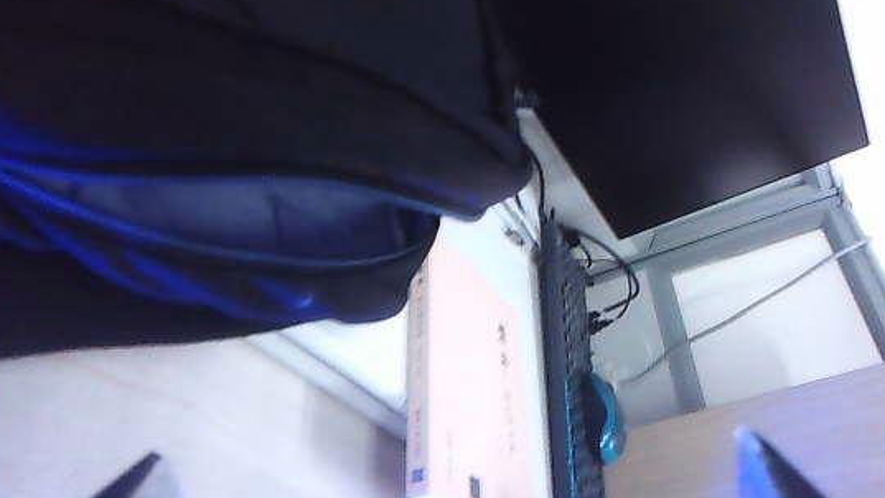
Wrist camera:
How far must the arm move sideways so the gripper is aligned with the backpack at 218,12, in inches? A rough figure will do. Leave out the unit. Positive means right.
-4
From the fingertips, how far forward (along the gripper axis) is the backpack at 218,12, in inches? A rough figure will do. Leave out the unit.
7
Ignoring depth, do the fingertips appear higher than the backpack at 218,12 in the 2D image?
no
